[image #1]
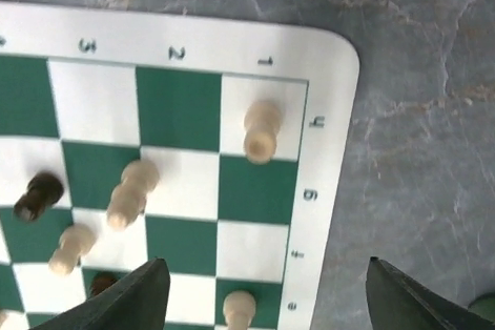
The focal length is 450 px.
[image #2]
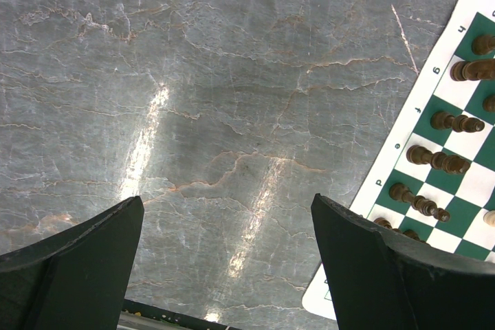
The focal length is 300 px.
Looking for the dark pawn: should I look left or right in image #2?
right
